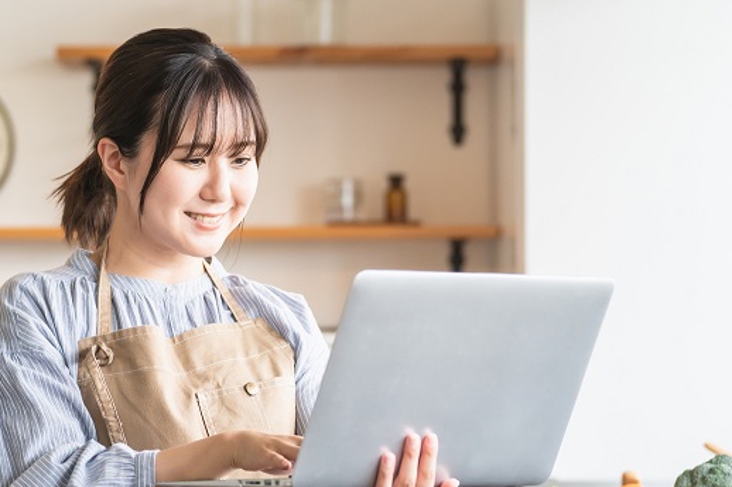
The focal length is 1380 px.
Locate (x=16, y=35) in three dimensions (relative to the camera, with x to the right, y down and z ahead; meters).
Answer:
(-0.97, -0.57, 3.78)

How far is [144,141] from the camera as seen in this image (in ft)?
4.84

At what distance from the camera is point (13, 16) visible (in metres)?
3.78

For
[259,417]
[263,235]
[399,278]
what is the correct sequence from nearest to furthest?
1. [399,278]
2. [259,417]
3. [263,235]

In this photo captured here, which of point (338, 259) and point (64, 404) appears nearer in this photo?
point (64, 404)

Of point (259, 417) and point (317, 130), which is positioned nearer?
point (259, 417)

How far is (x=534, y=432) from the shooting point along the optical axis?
142 centimetres

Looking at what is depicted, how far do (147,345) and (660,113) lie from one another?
2107 mm

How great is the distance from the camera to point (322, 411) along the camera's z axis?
1273 mm

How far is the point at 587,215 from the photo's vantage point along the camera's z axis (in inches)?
131

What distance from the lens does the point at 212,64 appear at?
4.87 ft

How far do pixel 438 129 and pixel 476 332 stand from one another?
2.54 m

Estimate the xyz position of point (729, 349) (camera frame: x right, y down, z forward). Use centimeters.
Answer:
(85, 25, 331)

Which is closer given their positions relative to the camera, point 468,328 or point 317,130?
point 468,328

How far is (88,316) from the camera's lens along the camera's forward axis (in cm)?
150

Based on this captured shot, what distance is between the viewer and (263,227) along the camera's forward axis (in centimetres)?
366

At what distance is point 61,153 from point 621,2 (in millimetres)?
1534

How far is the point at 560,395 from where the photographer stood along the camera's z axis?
1420 mm

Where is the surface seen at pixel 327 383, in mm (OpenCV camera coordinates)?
(-36, 129, 1268)

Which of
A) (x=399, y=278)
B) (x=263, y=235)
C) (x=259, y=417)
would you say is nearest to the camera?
(x=399, y=278)

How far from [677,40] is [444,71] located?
0.73 metres

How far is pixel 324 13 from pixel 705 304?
1.24 meters

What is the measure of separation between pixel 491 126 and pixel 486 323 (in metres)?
2.55
